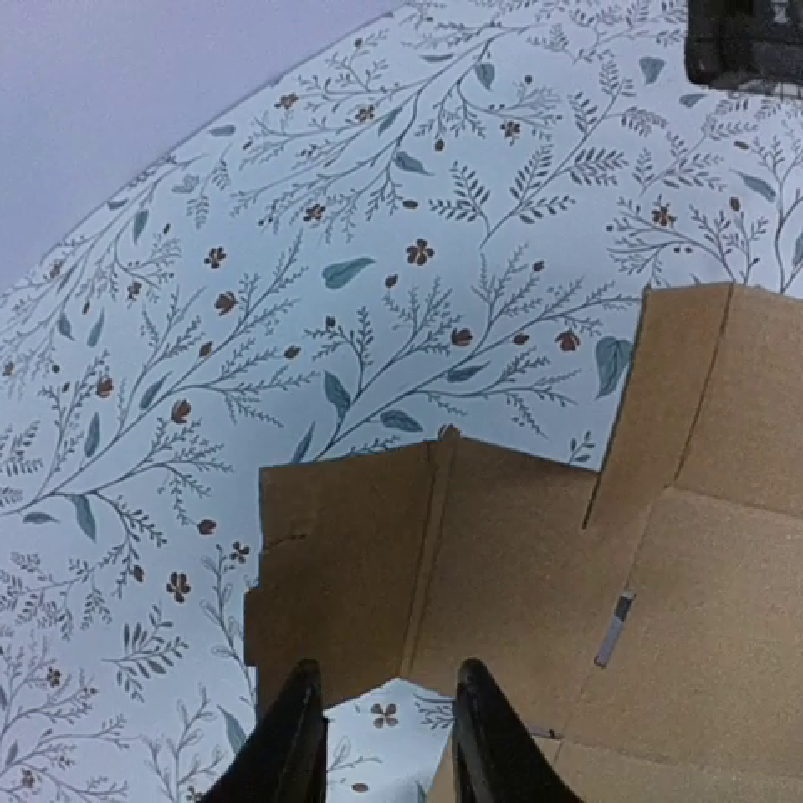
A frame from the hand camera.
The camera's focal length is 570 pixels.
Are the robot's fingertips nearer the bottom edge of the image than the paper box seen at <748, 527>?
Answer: yes
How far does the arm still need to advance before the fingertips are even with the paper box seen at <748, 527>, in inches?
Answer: roughly 1.8 inches
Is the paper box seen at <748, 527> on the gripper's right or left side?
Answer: right
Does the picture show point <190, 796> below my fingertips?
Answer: yes
